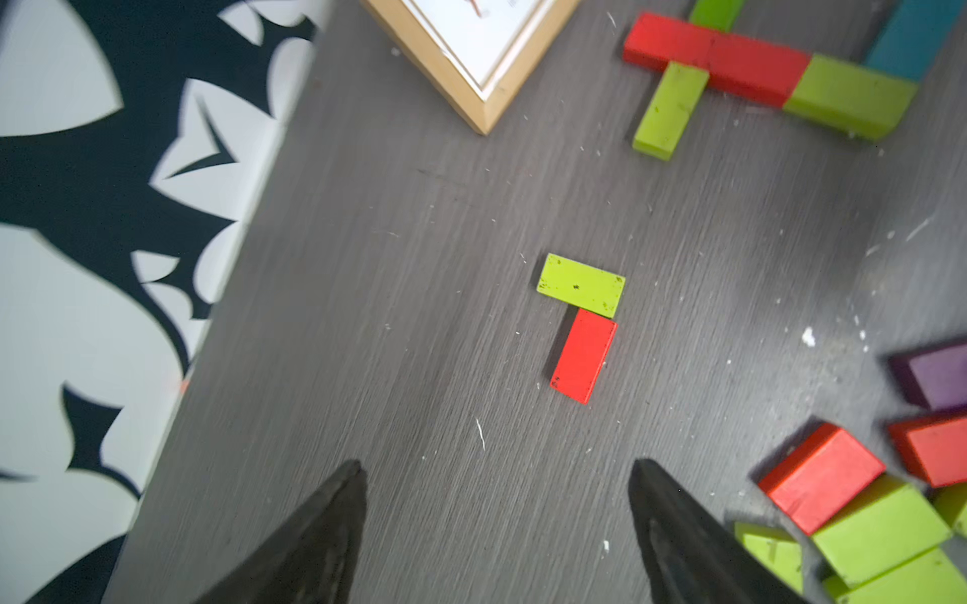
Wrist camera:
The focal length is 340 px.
**How much more forward travel do the fingers need to be level with the lime green block @ column 844, row 95 (meters)? Answer in JSON.**
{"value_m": 0.186}

**how far to the lime crossbar block @ column 579, row 284 from the fingertips
Measure in meters. Answer in JSON.**
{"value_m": 0.178}

**What left-right shift would put the TCP in line with the lime green block @ column 844, row 95 (meters)? Answer in JSON. Count left as positive.**
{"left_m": -0.228}

**The red block @ column 831, row 466: still ahead of the fingertips after they advance 0.039 m in the direction they face? Answer in JSON.**
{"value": true}

**Should the hand be moved left or right to match up with the red block @ column 831, row 466? Answer in JSON.**
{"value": "right"}

